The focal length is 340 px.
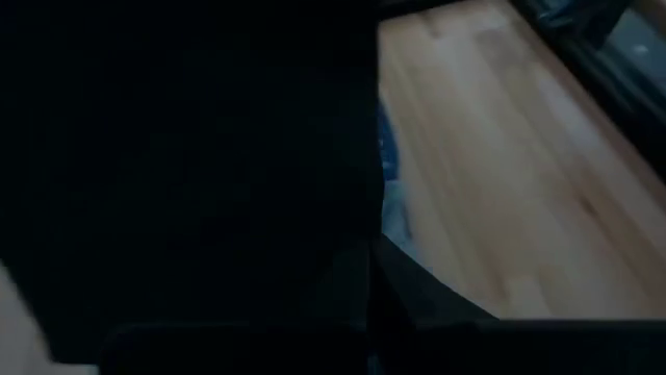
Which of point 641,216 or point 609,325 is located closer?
point 609,325

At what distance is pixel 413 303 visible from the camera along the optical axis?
0.06m

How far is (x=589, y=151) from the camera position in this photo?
29.0 cm

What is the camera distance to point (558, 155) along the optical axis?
0.29 meters

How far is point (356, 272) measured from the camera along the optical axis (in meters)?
0.08

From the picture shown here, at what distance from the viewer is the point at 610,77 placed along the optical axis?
31.3 cm

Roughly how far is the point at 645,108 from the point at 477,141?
0.465 feet

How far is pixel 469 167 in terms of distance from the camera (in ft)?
0.97

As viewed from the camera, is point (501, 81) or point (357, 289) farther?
point (501, 81)

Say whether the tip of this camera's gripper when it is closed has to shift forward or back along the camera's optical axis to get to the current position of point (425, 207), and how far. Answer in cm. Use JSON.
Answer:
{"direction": "forward", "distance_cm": 17.3}

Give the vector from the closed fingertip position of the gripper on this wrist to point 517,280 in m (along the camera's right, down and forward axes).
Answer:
(0.121, 0.047, 0.137)

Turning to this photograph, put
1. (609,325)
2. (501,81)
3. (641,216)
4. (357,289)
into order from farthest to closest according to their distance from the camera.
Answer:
(501,81)
(641,216)
(357,289)
(609,325)

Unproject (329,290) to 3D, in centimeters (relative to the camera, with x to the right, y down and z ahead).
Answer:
(-0.1, 2.0, 7.0)

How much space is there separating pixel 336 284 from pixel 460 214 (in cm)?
22.7

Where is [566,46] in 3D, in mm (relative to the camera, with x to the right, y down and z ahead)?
(231, -144, 339)

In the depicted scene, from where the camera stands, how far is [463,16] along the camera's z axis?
395 mm

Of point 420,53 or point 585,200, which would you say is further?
point 420,53

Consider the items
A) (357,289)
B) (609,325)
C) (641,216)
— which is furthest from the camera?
(641,216)

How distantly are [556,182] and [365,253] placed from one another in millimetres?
258

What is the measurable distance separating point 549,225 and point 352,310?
25.9 cm

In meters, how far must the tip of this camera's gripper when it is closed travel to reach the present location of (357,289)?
0.04

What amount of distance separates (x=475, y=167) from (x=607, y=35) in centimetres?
20.2

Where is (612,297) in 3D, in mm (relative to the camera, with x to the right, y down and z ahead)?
(190, 74, 233)

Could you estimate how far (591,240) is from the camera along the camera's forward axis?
254mm

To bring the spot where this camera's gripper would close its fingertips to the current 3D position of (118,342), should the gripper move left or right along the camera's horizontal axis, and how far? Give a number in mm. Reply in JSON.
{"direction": "left", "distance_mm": 34}

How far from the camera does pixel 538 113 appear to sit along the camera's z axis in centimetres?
31.6

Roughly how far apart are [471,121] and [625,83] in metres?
0.14
